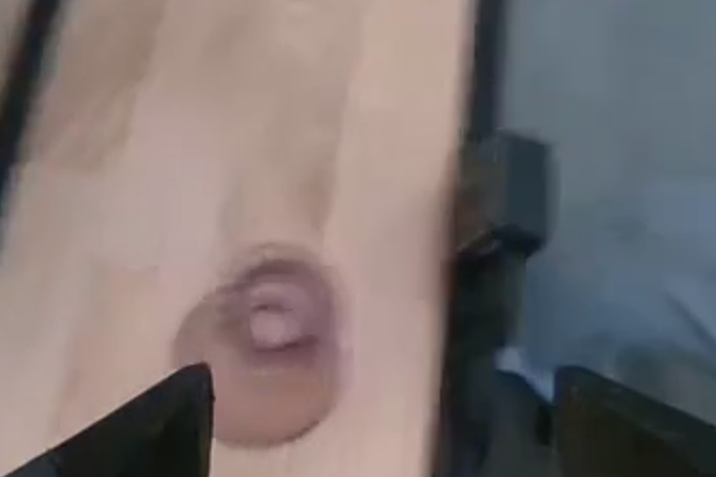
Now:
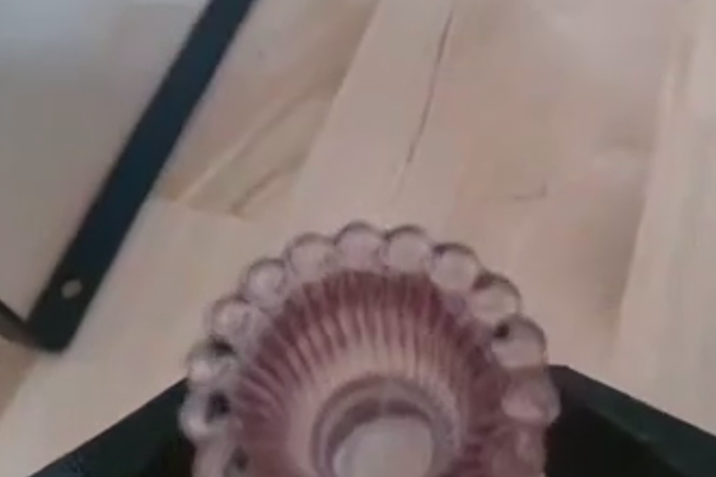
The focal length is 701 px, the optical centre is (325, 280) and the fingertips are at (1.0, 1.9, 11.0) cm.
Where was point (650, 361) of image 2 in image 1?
[339, 258]
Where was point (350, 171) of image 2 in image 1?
[164, 141]
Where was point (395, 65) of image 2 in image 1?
[181, 63]
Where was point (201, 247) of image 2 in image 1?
[73, 199]
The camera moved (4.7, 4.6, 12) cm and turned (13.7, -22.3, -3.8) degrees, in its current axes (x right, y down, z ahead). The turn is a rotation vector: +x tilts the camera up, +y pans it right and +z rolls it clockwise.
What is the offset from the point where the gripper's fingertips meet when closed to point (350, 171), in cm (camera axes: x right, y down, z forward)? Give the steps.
Same point in image 1: (164, 141)
Lens distortion: small
Corrected for the turn = (164, 141) rotated by (-13.7, 22.3, 3.8) degrees = (446, 312)
Disparity in y = 312 - 171 = 141 px
Pixels from centre = 312 - 280 = 32 px
Depth = (focal length × move down - pixels from centre × move ahead) / disparity = (701 × 4.6 - 32 × 12) / 141 = (3224.6 - 384) / 141 = 2840.6 / 141 = 20.1 cm
Right of the camera = (x - centre x) × depth / focal length = (350 - 325) × 20.1 / 701 = 0.7 cm
Down from the camera = (y - centre y) × depth / focal length = (171 - 280) × 20.1 / 701 = -3.1 cm
Offset = (right, down, depth) - fingertips = (0.7, -3.1, 20.1) - (1.0, 1.9, 11.0) = (-0.3, -5.0, 9.1) cm
Between the fingers? no
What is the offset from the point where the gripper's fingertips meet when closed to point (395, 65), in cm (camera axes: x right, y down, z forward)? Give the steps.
Same point in image 1: (181, 63)
Lens distortion: small
Corrected for the turn = (181, 63) rotated by (-13.7, 22.3, 3.8) degrees = (467, 239)
Disparity in y = 239 - 65 = 174 px
Pixels from centre = 239 - 280 = -41 px
Depth = (focal length × move down - pixels from centre × move ahead) / disparity = (701 × 4.6 - (-41) × 12) / 174 = (3224.6 - (-492)) / 174 = 3716.6 / 174 = 21.4 cm
Right of the camera = (x - centre x) × depth / focal length = (395 - 325) × 21.4 / 701 = 2.1 cm
Down from the camera = (y - centre y) × depth / focal length = (65 - 280) × 21.4 / 701 = -6.6 cm
Offset = (right, down, depth) - fingertips = (2.1, -6.6, 21.4) - (1.0, 1.9, 11.0) = (1.1, -8.5, 10.4) cm
Between the fingers? no
